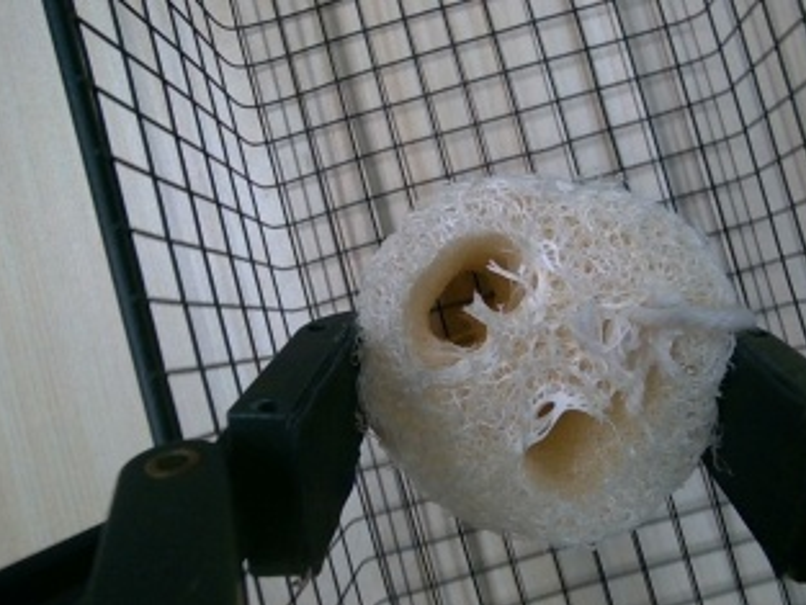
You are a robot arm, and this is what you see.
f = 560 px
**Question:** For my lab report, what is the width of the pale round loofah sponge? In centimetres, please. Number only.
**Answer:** 5.7

